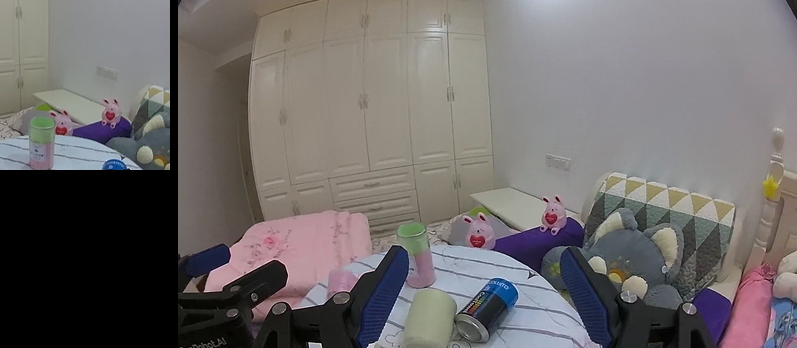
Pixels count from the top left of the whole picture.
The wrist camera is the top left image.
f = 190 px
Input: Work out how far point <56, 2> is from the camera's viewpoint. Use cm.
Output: 206 centimetres
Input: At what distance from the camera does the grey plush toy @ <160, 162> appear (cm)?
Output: 82 centimetres
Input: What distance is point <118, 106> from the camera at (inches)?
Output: 43 inches
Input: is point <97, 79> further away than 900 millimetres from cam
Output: Yes
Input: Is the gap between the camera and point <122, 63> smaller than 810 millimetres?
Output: No
